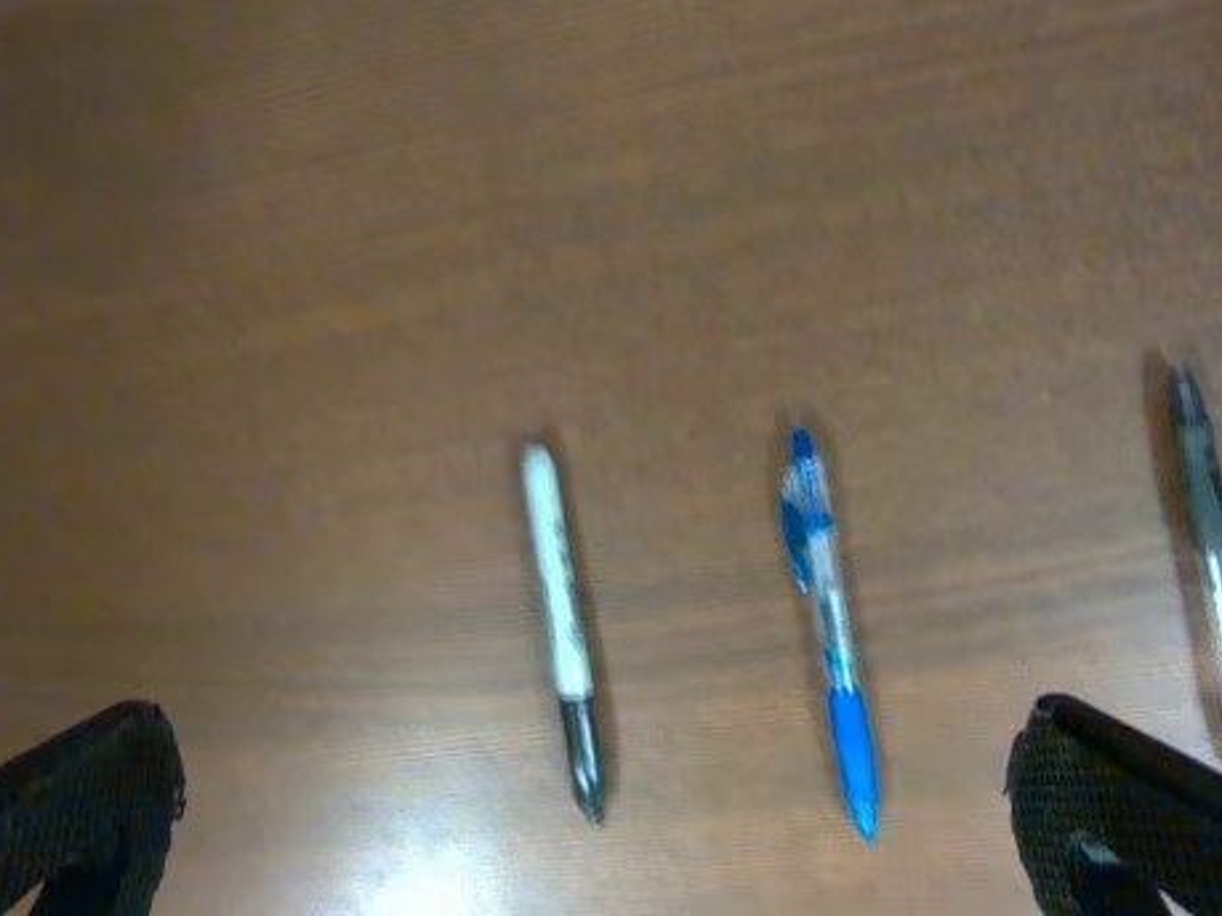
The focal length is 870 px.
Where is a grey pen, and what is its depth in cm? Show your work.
Position in the image: (565, 627)
Endpoints: (537, 442), (595, 824)
Size in the image = sqrt((595 - 537)^2 + (824 - 442)^2) = 386 px
True size: about 14.1 cm
Depth = focal length * true size / size in the image = 870 * 14.1 / 386 = 31.8 cm
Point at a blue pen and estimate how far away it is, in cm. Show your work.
Position in the image: (808, 517)
Endpoints: (791, 436), (872, 840)
Size in the image = sqrt((872 - 791)^2 + (840 - 436)^2) = 412 px
True size: about 14.2 cm
Depth = focal length * true size / size in the image = 870 * 14.2 / 412 = 30.0 cm
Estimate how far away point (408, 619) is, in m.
0.315
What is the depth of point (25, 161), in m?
0.314
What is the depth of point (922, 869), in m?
0.300
